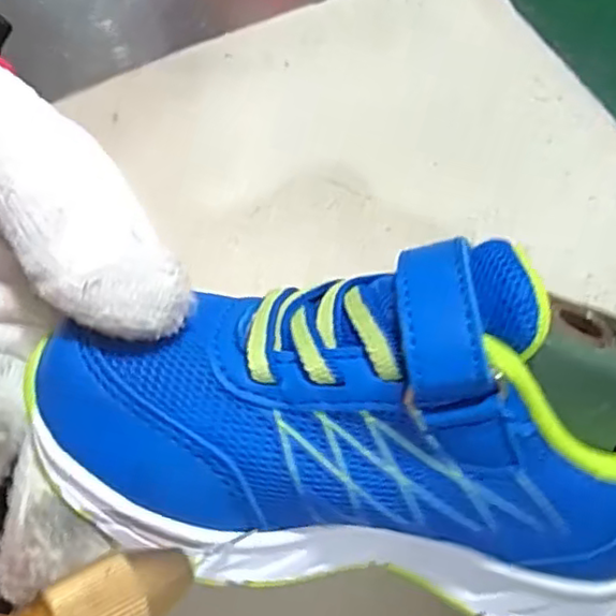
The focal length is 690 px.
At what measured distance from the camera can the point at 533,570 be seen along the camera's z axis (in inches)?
6.08

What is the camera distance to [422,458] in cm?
14.0

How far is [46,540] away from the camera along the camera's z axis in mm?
146

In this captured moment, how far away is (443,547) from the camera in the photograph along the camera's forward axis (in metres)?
0.156

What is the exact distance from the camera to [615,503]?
144 millimetres

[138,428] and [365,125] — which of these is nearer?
[138,428]

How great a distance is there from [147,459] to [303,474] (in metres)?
0.032

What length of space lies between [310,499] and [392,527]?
0.022 m

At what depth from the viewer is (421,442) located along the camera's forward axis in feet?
0.456

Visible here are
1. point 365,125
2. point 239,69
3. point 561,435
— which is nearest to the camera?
point 561,435

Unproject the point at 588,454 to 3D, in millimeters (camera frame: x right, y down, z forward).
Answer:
(58, 30, 141)

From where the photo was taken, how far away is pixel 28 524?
14.8 cm

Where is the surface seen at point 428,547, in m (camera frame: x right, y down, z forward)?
(0.027, 0.054, 0.157)

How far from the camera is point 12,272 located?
0.620 ft

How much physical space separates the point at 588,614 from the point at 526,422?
0.059 metres

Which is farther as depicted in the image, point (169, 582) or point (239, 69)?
point (239, 69)

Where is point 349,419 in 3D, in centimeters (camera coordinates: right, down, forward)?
(0.9, 2.2, 14.0)

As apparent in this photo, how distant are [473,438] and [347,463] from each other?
26 millimetres

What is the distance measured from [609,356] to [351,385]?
54mm

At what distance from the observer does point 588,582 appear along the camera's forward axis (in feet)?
0.512

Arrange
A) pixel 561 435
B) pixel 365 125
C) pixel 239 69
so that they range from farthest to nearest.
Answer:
pixel 239 69, pixel 365 125, pixel 561 435

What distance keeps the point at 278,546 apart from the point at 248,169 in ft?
0.564
